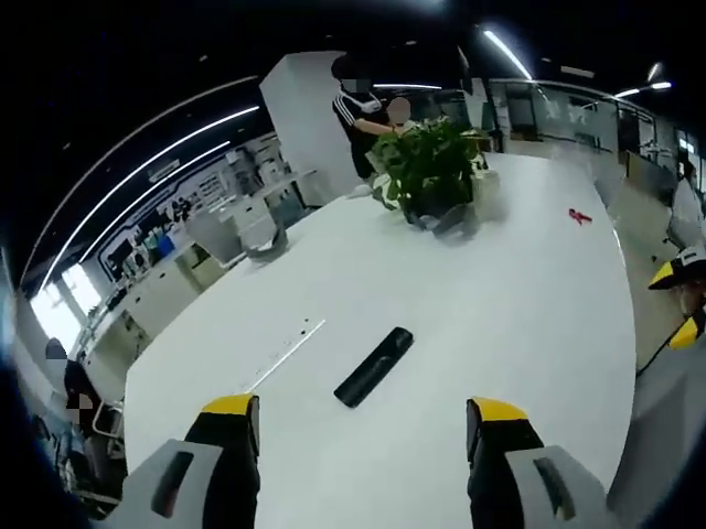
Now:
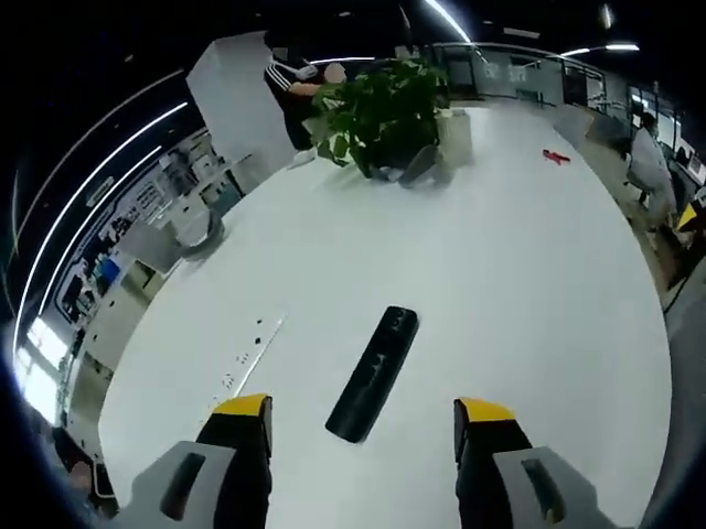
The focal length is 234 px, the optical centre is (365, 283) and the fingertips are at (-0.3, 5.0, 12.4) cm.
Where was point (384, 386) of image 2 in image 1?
[378, 376]
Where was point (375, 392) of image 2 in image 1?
[372, 378]
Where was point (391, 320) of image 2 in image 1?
[395, 335]
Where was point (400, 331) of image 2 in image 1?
[399, 344]
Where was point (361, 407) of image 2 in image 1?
[361, 385]
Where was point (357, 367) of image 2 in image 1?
[366, 360]
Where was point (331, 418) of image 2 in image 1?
[339, 388]
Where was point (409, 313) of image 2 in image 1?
[408, 334]
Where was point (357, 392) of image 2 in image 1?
[361, 376]
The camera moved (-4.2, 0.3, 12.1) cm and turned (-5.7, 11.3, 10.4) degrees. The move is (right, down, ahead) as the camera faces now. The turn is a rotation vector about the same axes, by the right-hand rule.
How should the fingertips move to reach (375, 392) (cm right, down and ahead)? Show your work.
Match in image 1: (372, 378)
Lens distortion: small
With the camera's turn undone = (372, 378) rotated by (5.7, -11.3, -10.4) degrees = (341, 354)
Shift in y = 354 - 392 = -38 px
Pixels from centre = 354 - 283 = 71 px
Depth = (focal length * move down - pixels from centre * move ahead) / shift = (234 * 0.3 - 71 * 12.1) / (-38) = (70.2 - 859.1) / (-38) = -788.9 / (-38) = 20.8 cm
Right of the camera ~ 1.0 cm
Down from the camera ~ 10.6 cm
From the fingertips = (right, down, depth) - fingertips = (1.0, 10.6, 20.8) - (-0.3, 5.0, 12.4) = (1.3, 5.6, 8.4) cm
Is that point where the fingertips would close? no
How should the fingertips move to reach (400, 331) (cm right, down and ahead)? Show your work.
Match in image 1: (399, 344)
Lens distortion: small
With the camera's turn undone = (399, 344) rotated by (5.7, -11.3, -10.4) degrees = (361, 316)
Shift in x = 361 - 400 = -39 px
Pixels from centre = 361 - 365 = -4 px
Depth = (focal length * move right - pixels from centre * move ahead) / shift = (234 * (-4.2) - (-4) * 12.1) / (-39) = (-982.8 - (-48.4)) / (-39) = -934.4 / (-39) = 24.0 cm
Right of the camera ~ 3.8 cm
Down from the camera ~ 5.0 cm
From the fingertips = (right, down, depth) - fingertips = (3.8, 5.0, 24.0) - (-0.3, 5.0, 12.4) = (4.1, 0.0, 11.6) cm
Is that point where the fingertips would close? no
